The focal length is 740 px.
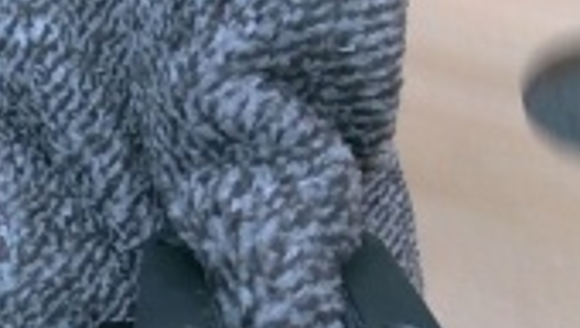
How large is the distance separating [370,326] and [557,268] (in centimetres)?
16.0

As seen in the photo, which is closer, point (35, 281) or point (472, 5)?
point (35, 281)

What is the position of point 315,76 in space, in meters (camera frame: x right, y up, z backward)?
(0.003, 0.010, -0.092)

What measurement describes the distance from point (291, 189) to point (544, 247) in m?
0.159

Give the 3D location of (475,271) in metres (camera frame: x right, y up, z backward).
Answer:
(0.054, -0.032, -0.224)

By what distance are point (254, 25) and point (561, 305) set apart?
15.9cm

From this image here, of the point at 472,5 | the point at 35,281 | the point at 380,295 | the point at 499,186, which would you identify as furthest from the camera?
the point at 472,5

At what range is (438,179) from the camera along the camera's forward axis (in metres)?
0.244

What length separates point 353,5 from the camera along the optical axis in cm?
9.2

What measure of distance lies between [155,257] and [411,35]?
207 mm

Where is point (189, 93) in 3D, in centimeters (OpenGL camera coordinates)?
(-1.2, 0.8, -9.0)

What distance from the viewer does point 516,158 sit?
9.66 inches

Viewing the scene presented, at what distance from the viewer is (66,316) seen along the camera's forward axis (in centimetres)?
10.9

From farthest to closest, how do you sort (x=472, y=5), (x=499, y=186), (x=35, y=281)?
1. (x=472, y=5)
2. (x=499, y=186)
3. (x=35, y=281)

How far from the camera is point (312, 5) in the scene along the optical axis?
0.090 metres

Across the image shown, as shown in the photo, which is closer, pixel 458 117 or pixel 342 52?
pixel 342 52

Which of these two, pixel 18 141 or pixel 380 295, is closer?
pixel 380 295

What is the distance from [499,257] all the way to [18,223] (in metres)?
0.155

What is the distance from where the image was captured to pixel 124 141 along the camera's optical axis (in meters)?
0.107

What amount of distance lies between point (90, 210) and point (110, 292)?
13 mm

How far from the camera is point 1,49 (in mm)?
104

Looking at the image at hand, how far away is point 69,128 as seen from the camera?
106 mm

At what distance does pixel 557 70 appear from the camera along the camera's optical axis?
0.268 metres
